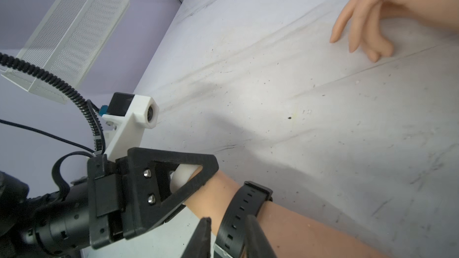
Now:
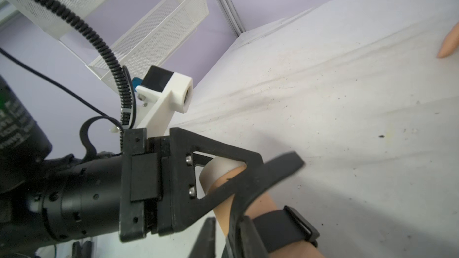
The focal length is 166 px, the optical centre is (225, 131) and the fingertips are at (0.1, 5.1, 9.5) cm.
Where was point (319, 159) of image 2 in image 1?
[249, 141]
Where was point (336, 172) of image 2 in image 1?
[260, 151]
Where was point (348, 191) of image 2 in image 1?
[266, 165]
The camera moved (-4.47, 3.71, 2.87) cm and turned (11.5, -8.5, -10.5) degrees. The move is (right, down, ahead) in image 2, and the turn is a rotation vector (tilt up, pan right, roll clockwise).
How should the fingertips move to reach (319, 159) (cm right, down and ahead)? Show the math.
Same point in image 1: (249, 141)
Lens distortion: small
With the camera's turn undone = (249, 141) rotated by (-11.5, 8.5, 10.5) degrees = (271, 183)
Parallax in x = 271 - 319 = -48 px
Pixels from centre = 271 - 225 = 46 px
Depth = (focal length · move right - pixels from centre · move ahead) / parallax = (166 · (-4.47) - 46 · 2.87) / (-48) = (-742.02 - 132.02) / (-48) = -874.04 / (-48) = 18.2 cm
Right of the camera ≈ 10.2 cm
Down from the camera ≈ 2.9 cm
Offset = (right, down, depth) - fingertips = (10.2, 2.9, 18.2) - (0.1, 5.1, 9.5) = (10.1, -2.2, 8.7) cm
Between the fingers? no
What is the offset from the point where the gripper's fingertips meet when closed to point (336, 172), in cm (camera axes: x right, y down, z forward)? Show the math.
Same point in image 1: (260, 151)
Lens distortion: small
With the camera's turn undone = (260, 151) rotated by (-11.5, 8.5, 10.5) degrees = (281, 197)
Parallax in x = 281 - 336 = -55 px
Pixels from centre = 281 - 225 = 56 px
Depth = (focal length · move right - pixels from centre · move ahead) / parallax = (166 · (-4.47) - 56 · 2.87) / (-55) = (-742.02 - 160.72) / (-55) = -902.74 / (-55) = 16.4 cm
Right of the camera ≈ 11.0 cm
Down from the camera ≈ 3.8 cm
Offset = (right, down, depth) - fingertips = (11.0, 3.8, 16.4) - (0.1, 5.1, 9.5) = (10.9, -1.3, 6.9) cm
Between the fingers? no
